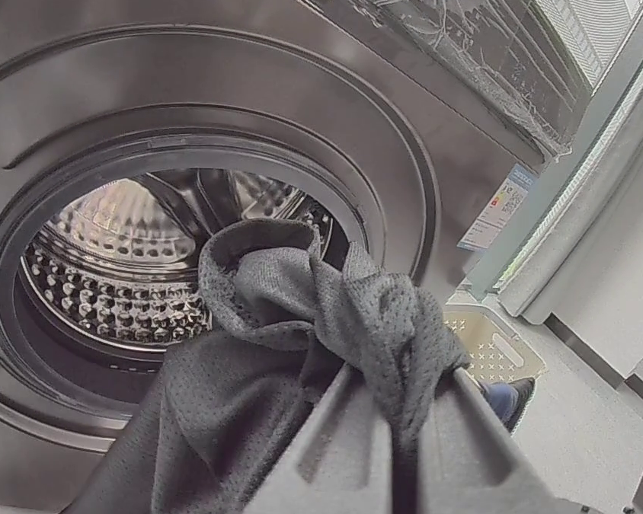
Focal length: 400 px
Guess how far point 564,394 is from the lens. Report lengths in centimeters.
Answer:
Roughly 177.7 cm.
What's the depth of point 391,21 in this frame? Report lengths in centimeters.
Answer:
Roughly 21.3 cm.
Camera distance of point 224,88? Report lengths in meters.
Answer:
Roughly 0.222 m.
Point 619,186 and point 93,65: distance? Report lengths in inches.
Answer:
Roughly 96.0 in.
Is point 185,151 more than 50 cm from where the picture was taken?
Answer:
No.
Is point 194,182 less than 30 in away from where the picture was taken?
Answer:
Yes.
